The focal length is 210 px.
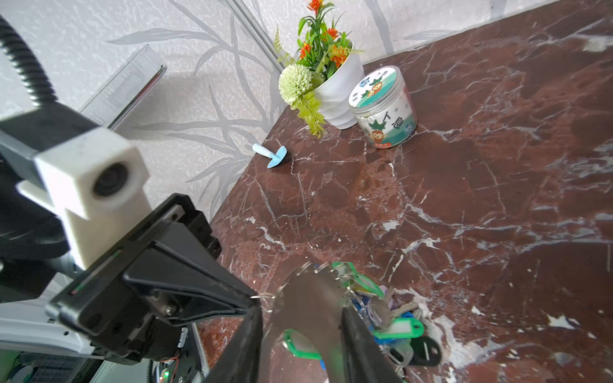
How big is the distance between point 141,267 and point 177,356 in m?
0.414

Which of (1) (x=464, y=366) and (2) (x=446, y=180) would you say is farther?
(2) (x=446, y=180)

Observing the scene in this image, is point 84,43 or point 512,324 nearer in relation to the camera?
point 512,324

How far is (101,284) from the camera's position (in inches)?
4.94

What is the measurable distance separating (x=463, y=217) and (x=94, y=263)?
33.3cm

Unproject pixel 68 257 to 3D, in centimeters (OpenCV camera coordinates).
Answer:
(-18.3, 4.8, 17.1)

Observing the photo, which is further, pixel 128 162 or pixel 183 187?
pixel 183 187

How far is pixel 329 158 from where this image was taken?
0.455 meters

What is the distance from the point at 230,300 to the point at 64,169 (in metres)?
0.101

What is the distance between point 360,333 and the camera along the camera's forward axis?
0.074m

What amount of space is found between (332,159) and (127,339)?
0.389 meters

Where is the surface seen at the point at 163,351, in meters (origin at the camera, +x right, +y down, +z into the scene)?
(-0.255, 0.281, 0.407)

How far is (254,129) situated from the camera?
80.4 cm

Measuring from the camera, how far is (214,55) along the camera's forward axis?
687 mm

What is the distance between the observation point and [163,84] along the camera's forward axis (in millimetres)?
626

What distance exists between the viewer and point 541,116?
0.243 m

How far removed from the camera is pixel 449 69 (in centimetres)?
36.6

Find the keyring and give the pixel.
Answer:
(307, 296)
